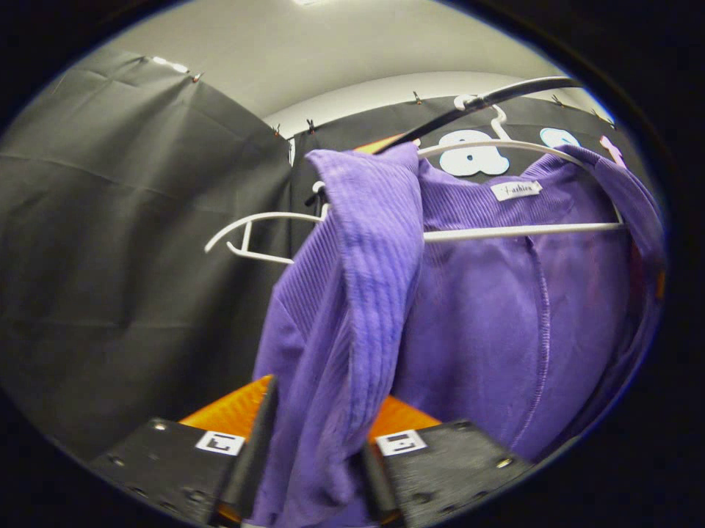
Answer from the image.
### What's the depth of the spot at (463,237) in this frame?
about 15.4 centimeters

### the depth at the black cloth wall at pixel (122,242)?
about 33.4 centimeters

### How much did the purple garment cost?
Can't tell from the photo

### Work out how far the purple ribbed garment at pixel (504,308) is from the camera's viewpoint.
about 14.5 centimeters

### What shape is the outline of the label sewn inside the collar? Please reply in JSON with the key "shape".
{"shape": "rectangle"}

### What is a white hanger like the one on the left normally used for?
Hanging up clothes

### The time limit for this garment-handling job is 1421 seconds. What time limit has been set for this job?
The time limit is 1421 seconds.

